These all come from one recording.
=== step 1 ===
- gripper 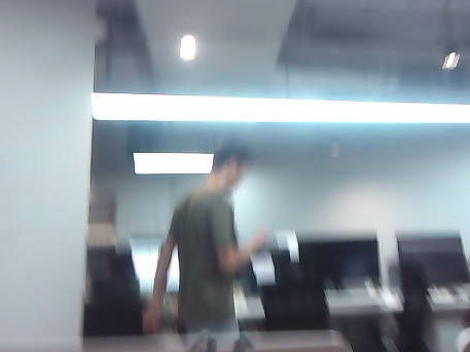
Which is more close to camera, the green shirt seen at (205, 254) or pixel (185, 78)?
The green shirt seen at (205, 254).
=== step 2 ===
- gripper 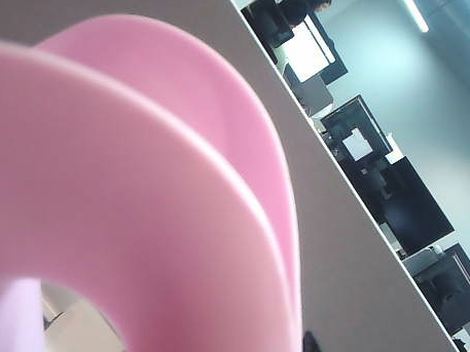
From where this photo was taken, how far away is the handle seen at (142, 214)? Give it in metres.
0.07 meters.
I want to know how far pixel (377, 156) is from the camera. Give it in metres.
3.40 meters.
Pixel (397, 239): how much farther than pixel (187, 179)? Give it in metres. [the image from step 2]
3.41 meters.
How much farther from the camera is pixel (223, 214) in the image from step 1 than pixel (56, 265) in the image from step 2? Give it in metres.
2.31 meters.
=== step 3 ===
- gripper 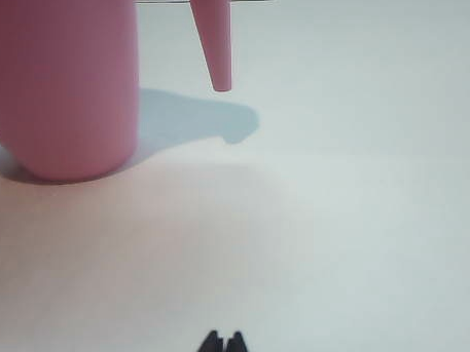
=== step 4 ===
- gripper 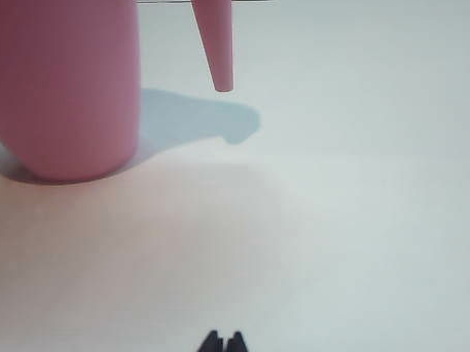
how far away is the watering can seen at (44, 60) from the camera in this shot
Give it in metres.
0.27 meters.
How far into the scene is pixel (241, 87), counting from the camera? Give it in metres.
0.43 meters.
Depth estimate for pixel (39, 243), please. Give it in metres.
0.30 meters.
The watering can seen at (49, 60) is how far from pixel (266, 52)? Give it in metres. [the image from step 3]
0.26 meters.
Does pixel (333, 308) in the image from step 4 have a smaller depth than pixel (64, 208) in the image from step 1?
Yes.
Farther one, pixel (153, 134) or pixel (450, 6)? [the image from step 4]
Pixel (450, 6).
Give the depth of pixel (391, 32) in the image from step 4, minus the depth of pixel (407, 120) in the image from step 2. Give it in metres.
-4.06 meters.
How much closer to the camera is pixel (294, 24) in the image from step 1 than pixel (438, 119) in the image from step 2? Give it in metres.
0.84 meters.
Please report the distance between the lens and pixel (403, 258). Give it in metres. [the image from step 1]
3.65 meters.
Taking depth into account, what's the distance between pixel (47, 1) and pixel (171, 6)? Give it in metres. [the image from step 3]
0.40 meters.
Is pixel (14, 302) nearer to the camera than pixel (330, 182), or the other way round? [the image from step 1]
Pixel (14, 302).
